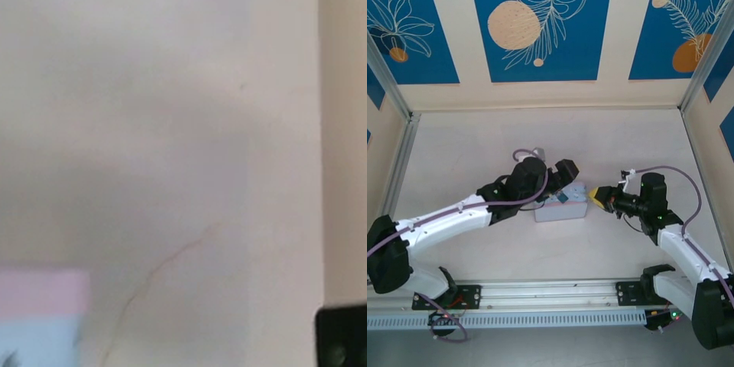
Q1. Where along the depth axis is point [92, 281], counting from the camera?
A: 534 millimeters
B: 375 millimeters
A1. B

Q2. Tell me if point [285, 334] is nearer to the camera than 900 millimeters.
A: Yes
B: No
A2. A

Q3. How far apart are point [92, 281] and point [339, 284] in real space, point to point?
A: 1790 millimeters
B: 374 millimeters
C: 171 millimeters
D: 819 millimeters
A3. B

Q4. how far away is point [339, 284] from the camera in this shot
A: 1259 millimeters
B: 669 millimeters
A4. B

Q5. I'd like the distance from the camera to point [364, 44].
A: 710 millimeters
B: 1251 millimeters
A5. A

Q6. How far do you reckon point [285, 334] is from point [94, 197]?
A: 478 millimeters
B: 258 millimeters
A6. B

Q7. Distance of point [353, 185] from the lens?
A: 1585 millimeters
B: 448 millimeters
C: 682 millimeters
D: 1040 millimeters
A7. C

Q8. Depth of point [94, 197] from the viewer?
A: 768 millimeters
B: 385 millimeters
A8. B

